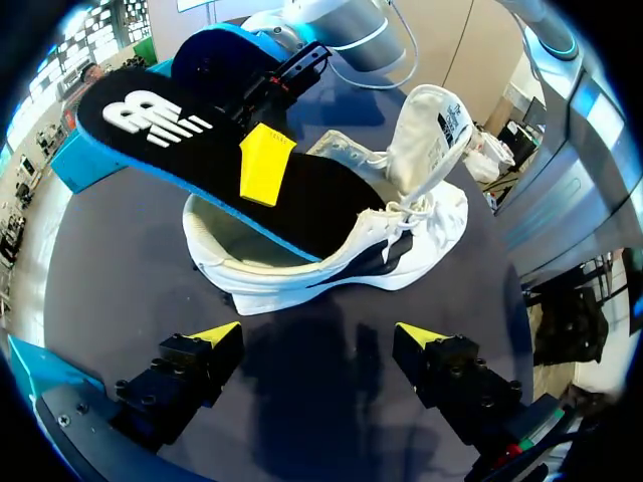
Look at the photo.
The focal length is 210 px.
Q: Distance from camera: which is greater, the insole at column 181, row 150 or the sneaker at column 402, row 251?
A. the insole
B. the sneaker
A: B
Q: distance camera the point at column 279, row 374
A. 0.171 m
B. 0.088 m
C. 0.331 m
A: A
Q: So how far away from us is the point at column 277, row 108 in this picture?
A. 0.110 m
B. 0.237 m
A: A
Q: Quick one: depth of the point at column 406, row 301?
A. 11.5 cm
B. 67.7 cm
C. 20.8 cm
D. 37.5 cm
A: C
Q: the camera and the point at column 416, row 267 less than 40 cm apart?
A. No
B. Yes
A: B
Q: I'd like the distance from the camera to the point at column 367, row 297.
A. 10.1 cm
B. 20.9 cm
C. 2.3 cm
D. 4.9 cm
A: B
